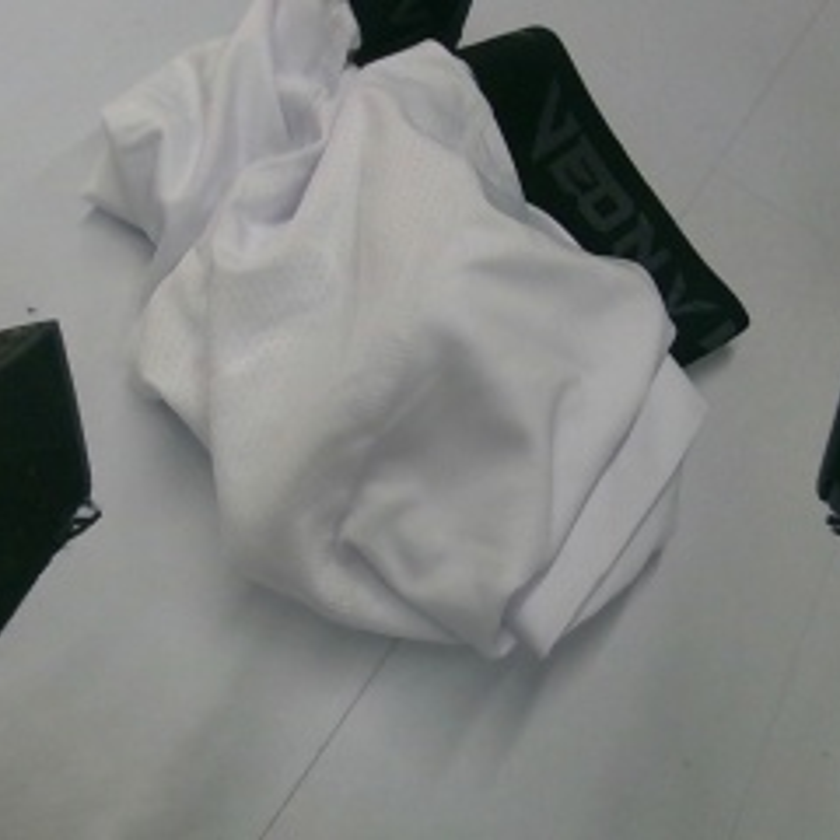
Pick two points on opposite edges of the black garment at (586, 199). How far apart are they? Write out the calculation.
True span ≈ 3.1 cm
Edge pixels: (558, 219), (636, 166)
Span in pixels = √((636 − 558)² + (219 − 166)²) = 94 px
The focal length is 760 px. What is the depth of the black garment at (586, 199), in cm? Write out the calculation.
Depth = focal length × true span ÷ span in pixels = 760 × 3.1 ÷ 94 = 25.1 cm
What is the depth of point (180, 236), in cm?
20.7
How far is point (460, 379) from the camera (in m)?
0.163
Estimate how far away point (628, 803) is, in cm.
18.2
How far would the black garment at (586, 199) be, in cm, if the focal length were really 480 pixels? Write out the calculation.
Depth = focal length × true span ÷ span in pixels = 480 × 3.1 ÷ 94 = 15.8 cm
